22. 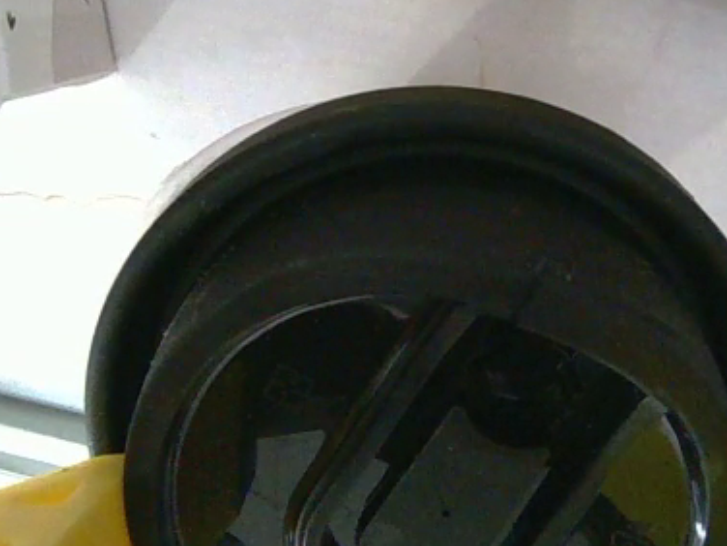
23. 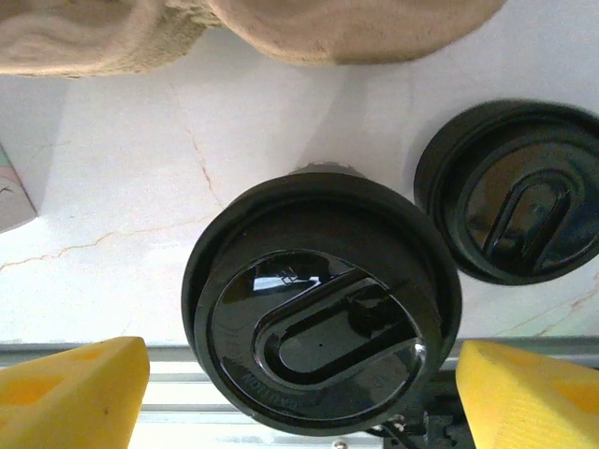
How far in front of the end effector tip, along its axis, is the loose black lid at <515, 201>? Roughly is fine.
8 centimeters.
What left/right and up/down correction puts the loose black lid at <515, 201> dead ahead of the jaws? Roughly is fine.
9 centimeters right, 1 centimeter up.
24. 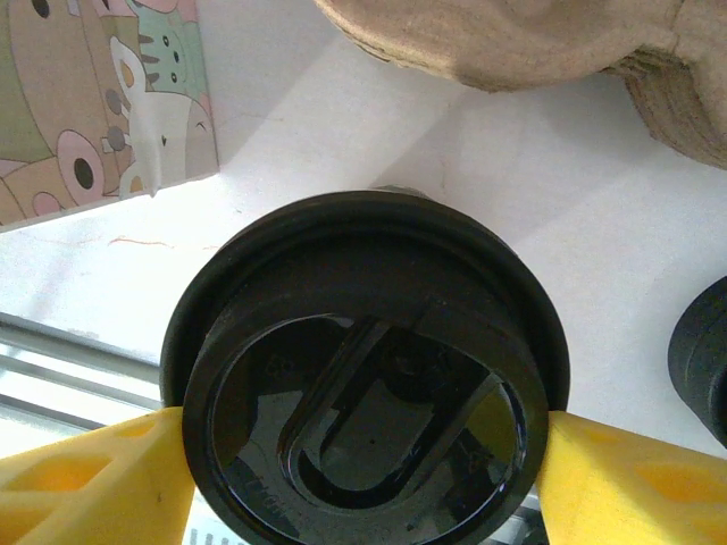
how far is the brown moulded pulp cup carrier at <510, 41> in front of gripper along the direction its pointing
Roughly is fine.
6 centimeters.
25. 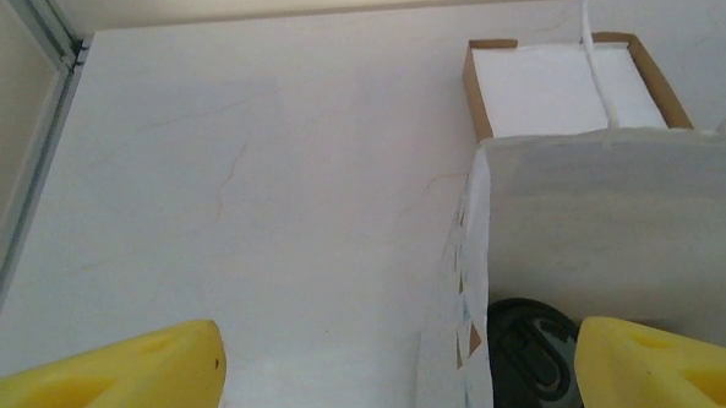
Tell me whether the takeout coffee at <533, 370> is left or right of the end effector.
Right.
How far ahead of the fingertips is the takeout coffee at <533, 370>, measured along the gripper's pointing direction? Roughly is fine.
13 centimeters.
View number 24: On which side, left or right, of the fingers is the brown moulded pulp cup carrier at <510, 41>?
Right.
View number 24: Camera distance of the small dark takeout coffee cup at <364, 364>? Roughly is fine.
8 centimeters.
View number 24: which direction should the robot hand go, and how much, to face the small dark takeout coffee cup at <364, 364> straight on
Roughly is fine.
0 centimeters left, 2 centimeters up.
